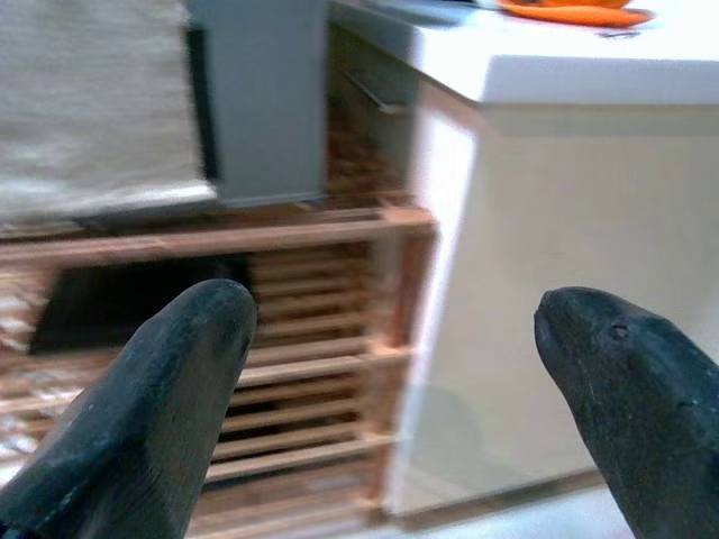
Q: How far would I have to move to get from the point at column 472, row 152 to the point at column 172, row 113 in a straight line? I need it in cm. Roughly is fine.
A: Approximately 25 centimeters
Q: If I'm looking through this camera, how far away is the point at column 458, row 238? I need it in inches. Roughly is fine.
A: Approximately 17 inches
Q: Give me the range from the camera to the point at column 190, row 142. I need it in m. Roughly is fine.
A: Approximately 0.38 meters
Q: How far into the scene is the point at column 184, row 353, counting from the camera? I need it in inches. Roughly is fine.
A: Approximately 3 inches
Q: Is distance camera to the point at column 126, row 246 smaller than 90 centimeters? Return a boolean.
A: True
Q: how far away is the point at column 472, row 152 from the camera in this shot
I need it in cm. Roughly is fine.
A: Approximately 39 centimeters
